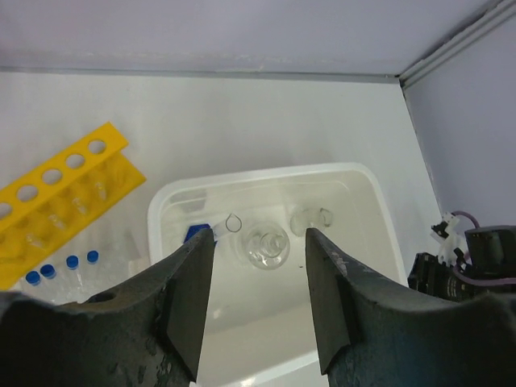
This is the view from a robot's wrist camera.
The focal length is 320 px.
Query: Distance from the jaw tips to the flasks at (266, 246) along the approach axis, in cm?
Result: 17.0 cm.
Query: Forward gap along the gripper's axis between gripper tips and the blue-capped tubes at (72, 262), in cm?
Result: 9.6 cm.
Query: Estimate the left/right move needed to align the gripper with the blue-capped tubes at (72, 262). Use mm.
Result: 225 mm left.
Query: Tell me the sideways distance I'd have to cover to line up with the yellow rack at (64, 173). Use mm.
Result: 241 mm left.
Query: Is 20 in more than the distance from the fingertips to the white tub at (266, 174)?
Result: Yes.
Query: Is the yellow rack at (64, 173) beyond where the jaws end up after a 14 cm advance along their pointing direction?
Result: Yes.
